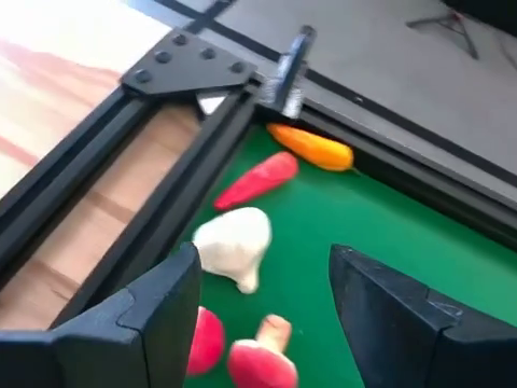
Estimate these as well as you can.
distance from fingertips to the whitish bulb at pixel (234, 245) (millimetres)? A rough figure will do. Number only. 53
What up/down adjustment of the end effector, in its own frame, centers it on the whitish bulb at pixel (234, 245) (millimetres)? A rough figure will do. down: 20
